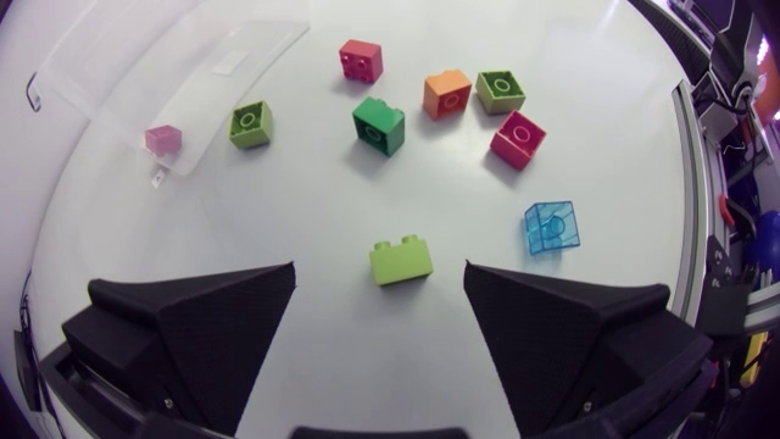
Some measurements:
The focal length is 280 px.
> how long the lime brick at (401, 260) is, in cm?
3.2
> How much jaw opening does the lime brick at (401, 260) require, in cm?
2.0
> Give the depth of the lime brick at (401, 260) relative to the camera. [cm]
14.4
